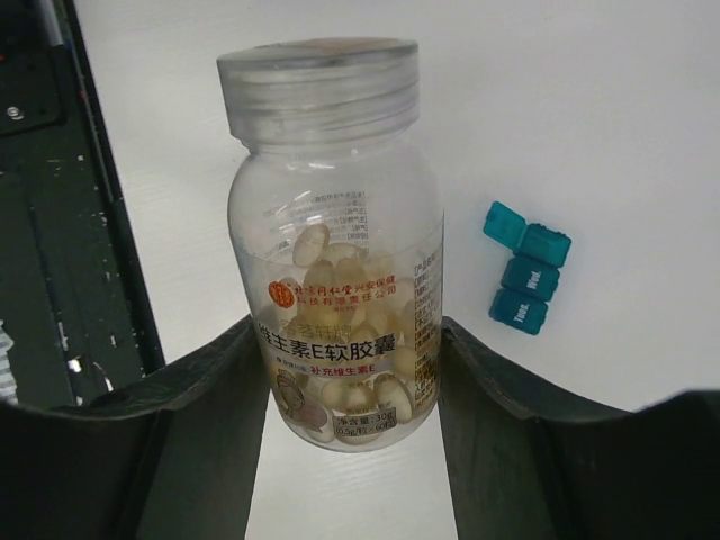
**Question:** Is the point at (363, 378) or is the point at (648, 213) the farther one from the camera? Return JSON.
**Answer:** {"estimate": "point at (648, 213)"}

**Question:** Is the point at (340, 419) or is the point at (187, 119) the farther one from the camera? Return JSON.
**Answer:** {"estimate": "point at (187, 119)"}

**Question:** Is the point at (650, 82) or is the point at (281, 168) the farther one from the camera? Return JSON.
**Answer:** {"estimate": "point at (650, 82)"}

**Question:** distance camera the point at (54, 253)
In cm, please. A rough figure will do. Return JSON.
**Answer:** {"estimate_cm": 37}

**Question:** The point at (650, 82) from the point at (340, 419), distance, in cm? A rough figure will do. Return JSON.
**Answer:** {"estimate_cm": 43}

